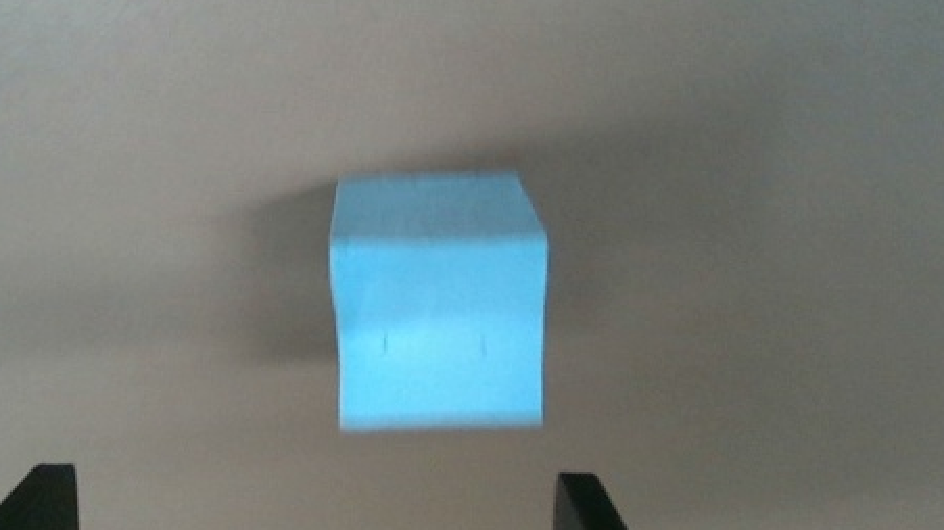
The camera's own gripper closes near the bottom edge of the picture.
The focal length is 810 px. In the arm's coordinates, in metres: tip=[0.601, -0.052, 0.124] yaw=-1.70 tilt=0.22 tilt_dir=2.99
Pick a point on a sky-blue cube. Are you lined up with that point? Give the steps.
Sky-blue cube: at (439, 301)
Going straight down, the gripper lands at: (330, 366)
Offset right in the image: about 0.030 m
Offset up in the image: about 0.019 m
Image right, in the arm's axes = (cos(yaw), sin(yaw)) = (cos(-1.70), sin(-1.70)) = (-0.129, -0.992)
Image up, in the arm's axes = (-sin(yaw), cos(yaw)) = (0.992, -0.129)
Move = offset right * image right + offset up * image up = 0.030 * (-0.129, -0.992) + 0.019 * (0.992, -0.129) = (0.015, -0.032) m
Target = tip + move = (0.601, -0.052) + (0.015, -0.032) = (0.616, -0.084) m
Length of the move = sqrt(0.015^2 + (-0.032)^2) = 0.035 m
Lined up (within 0.02 m)? 0.035 >= 0.02, so no
